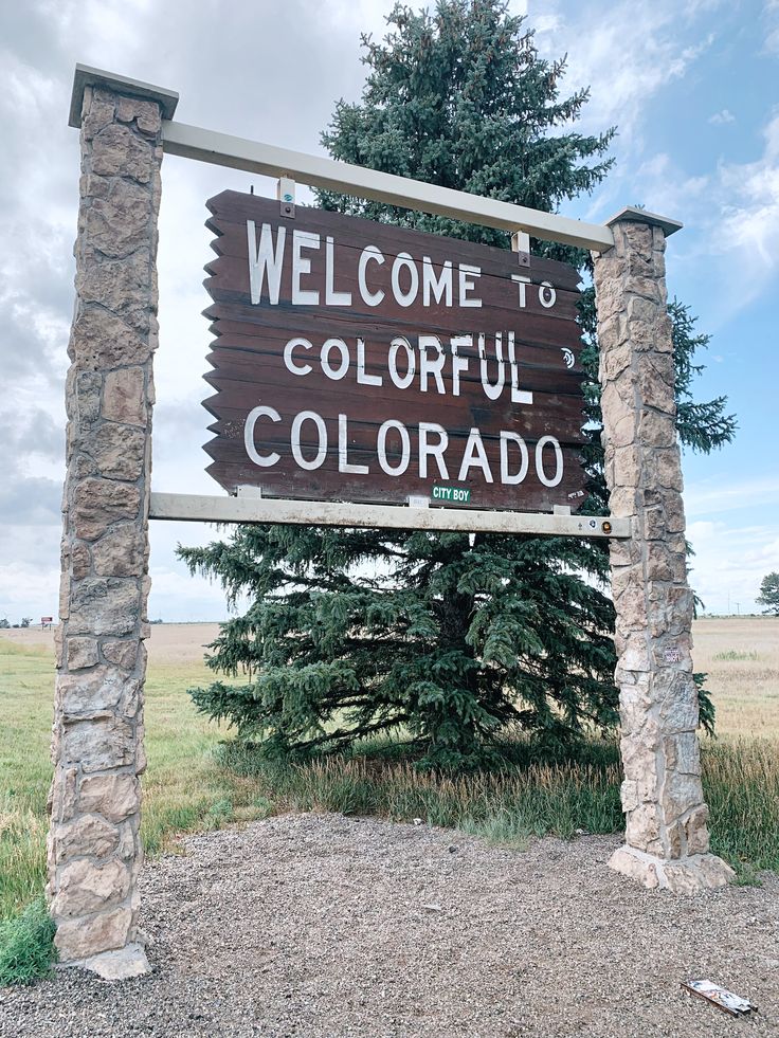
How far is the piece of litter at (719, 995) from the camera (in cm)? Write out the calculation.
Edge pixels: (687, 982), (751, 1014)
Physical size ≈ 33.8 cm
Size in the image = √((751 - 687)² + (1014 - 982)²) = 72 px
Focal length ≈ 720 px
Distance from the camera = focal length · physical size / size in the image = 720 · 33.8 / 72 = 338.0 cm
